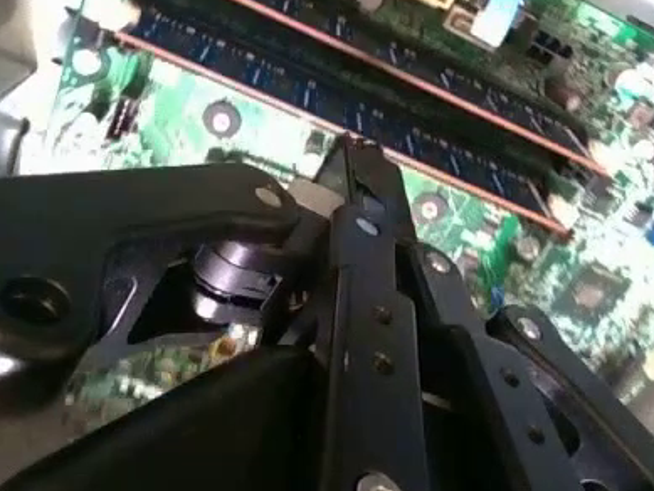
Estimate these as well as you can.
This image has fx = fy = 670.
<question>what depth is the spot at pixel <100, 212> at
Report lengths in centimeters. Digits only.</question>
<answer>8.6</answer>
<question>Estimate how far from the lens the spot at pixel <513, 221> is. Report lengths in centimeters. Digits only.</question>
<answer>22.8</answer>
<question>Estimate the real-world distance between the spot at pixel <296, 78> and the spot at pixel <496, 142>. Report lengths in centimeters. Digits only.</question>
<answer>6.7</answer>
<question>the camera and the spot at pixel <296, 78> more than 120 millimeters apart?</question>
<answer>yes</answer>
